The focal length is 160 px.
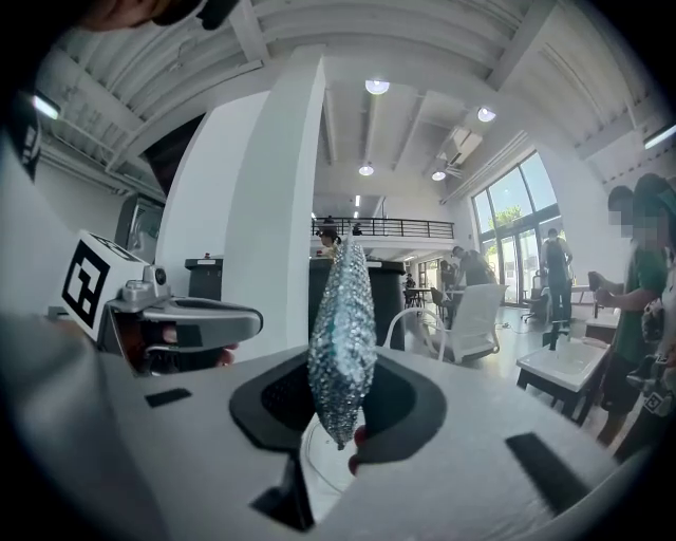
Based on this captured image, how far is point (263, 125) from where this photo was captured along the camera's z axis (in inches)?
17.90

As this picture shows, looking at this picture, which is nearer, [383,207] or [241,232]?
[241,232]

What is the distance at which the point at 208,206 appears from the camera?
3.502 ft

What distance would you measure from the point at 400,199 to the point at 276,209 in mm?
7117

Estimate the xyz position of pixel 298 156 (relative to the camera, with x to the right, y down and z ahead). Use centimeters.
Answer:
(-13.3, -33.8, 43.4)

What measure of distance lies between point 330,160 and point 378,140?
2153 millimetres

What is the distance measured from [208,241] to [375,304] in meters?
1.375

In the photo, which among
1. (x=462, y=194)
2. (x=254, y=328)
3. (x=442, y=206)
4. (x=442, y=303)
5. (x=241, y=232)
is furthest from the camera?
(x=442, y=206)

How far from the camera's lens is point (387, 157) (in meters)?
5.572

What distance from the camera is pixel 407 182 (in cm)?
602.3

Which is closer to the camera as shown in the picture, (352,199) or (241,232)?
(241,232)

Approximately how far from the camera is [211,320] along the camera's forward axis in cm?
10.1

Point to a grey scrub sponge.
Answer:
[340,333]

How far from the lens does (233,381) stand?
4.9 centimetres

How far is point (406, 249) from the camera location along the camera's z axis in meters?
6.576

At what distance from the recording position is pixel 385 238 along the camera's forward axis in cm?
652.0

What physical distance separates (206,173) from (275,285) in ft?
4.513

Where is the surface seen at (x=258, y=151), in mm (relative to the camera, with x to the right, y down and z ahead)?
(-282, -387, 440)
